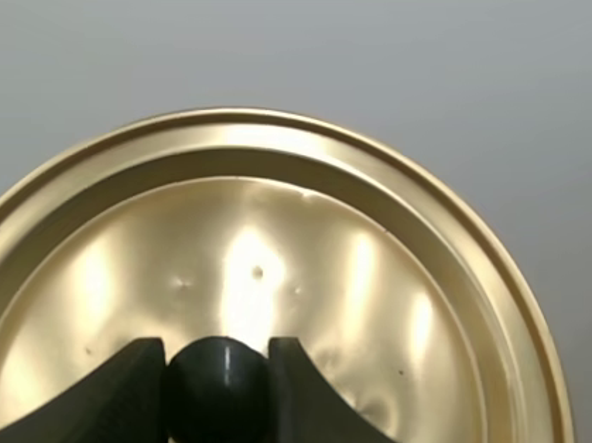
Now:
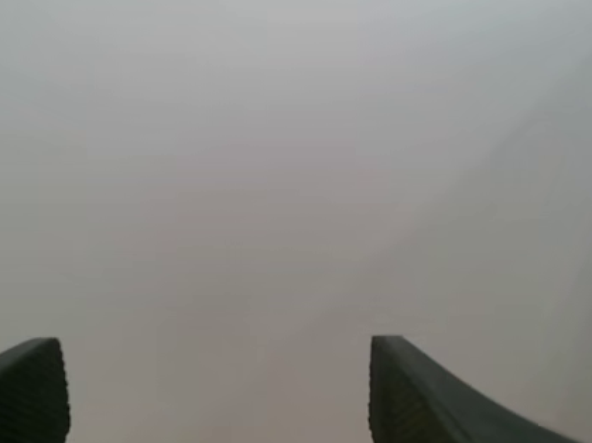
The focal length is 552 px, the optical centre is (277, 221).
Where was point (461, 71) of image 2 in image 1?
out of view
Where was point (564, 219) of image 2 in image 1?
out of view
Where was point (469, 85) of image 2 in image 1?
out of view
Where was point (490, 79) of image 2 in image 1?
out of view
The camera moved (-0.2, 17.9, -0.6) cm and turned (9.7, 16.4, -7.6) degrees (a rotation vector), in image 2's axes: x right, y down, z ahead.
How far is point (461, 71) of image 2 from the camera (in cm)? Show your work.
In image 1: out of view, so can't triangulate
Estimated depth ≈ 55.8 cm
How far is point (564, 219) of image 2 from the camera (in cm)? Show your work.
In image 1: out of view, so can't triangulate
Estimated depth ≈ 63.8 cm
